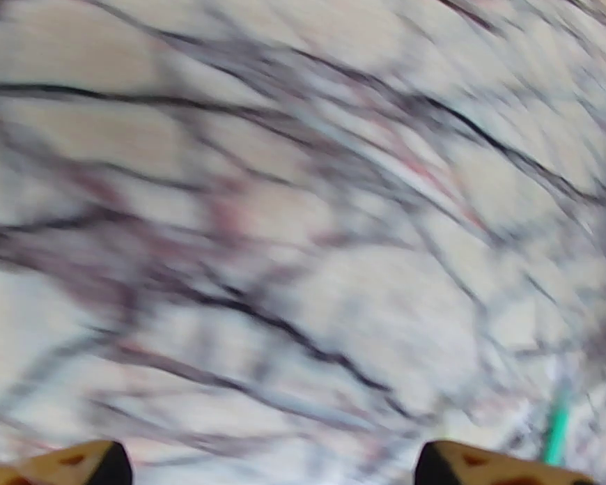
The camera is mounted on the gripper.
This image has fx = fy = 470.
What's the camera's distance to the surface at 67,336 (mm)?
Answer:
176 millimeters
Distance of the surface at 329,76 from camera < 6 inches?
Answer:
no
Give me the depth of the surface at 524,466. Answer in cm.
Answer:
7.2 centimeters
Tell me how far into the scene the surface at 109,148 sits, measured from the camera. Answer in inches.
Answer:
7.4 inches
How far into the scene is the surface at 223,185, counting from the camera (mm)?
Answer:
207 millimeters
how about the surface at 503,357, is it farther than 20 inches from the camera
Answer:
no
